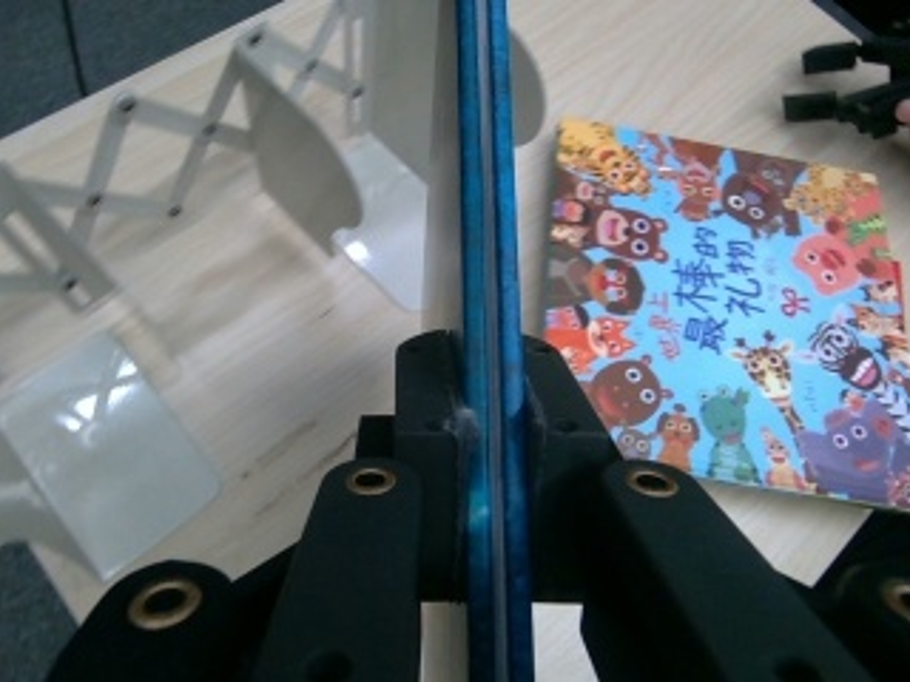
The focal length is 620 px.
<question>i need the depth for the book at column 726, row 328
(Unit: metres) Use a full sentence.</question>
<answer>The book at column 726, row 328 sits 0.420m from the camera.</answer>
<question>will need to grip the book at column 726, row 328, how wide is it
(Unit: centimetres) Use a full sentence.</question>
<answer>From the image, the width of the book at column 726, row 328 is estimated at 25.7cm.</answer>
